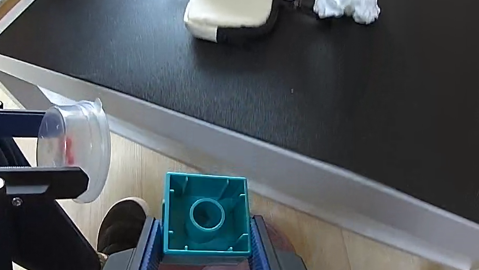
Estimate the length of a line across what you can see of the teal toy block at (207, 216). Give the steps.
Actual size ≈ 3.2 cm
Opposite edges: (207, 175), (207, 263)
Size in the image = 263 - 175 = 88 px
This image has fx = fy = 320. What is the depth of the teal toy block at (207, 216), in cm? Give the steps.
Distance from the camera = focal length · actual size / size in the image = 320 · 3.2 / 88 = 11.6 cm
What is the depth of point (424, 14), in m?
0.224
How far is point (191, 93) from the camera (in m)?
0.229
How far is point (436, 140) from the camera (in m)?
0.169
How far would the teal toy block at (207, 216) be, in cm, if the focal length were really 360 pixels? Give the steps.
Distance from the camera = focal length · actual size / size in the image = 360 · 3.2 / 88 = 13.1 cm
